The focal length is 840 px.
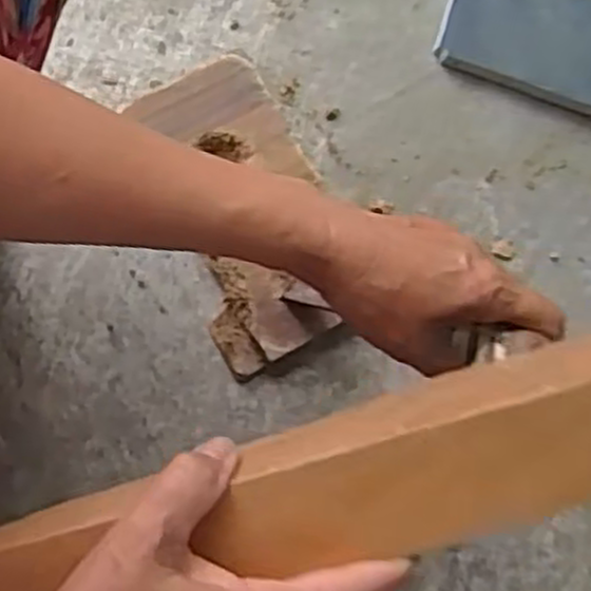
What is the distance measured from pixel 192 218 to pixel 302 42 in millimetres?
344

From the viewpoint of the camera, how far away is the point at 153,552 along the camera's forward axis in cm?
32.5

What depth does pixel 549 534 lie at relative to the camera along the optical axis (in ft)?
2.059

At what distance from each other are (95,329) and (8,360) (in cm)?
6.7

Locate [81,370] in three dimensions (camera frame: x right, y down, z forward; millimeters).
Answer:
(-157, 54, 605)

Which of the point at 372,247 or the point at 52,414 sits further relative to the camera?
the point at 52,414

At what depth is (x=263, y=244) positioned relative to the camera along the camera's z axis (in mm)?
373

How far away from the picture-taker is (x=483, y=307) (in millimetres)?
404

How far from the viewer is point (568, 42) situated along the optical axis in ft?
2.145

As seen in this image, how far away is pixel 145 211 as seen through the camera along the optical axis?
0.346 metres

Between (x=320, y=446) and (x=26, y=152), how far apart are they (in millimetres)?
166

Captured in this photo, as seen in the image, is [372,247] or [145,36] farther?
[145,36]

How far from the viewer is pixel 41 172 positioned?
0.317 m

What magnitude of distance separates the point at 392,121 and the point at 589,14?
0.169 m

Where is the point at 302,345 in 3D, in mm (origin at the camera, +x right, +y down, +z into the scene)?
(2, 33, 605)

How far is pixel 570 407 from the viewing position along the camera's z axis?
0.348 metres

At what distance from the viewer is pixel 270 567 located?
0.346 metres

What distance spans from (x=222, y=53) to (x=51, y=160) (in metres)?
0.342

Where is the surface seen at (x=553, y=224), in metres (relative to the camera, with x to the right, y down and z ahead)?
(0.188, -0.056, 0.653)

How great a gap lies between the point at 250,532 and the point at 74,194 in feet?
0.495
